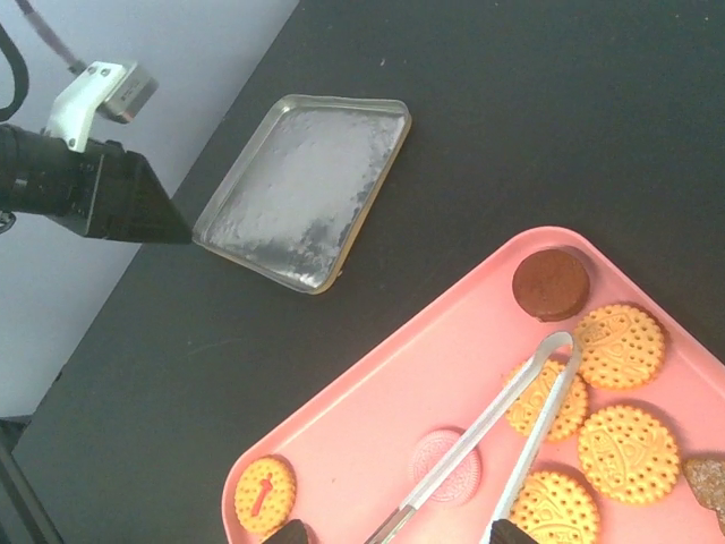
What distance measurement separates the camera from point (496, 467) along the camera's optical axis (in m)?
0.275

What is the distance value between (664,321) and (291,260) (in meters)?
0.286

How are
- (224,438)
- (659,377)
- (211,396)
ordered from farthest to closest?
(211,396) → (224,438) → (659,377)

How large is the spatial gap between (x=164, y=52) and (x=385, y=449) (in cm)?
52.2

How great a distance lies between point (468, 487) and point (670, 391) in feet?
0.393

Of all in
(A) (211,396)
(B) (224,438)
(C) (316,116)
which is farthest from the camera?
(C) (316,116)

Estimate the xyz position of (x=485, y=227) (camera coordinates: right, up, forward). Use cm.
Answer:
(8.8, 3.2, 34.7)

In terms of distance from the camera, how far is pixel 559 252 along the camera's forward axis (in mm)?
293

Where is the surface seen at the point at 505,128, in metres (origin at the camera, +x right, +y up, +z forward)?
(0.111, 0.111, 0.374)

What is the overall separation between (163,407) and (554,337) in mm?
341

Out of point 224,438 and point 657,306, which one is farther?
point 224,438

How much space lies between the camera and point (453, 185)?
37.7 centimetres

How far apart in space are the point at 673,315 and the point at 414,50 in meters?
0.338

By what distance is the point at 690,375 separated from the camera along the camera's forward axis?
243mm

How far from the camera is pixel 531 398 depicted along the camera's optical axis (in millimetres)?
271

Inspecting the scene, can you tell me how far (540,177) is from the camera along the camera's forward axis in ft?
1.116

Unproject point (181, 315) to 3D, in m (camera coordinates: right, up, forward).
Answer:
(-0.172, -0.042, 0.478)

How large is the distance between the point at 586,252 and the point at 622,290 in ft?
0.106

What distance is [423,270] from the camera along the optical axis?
359 millimetres

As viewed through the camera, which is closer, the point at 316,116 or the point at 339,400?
the point at 339,400

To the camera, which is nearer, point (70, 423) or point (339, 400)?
point (339, 400)

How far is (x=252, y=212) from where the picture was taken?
484 millimetres

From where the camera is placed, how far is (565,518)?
0.238m
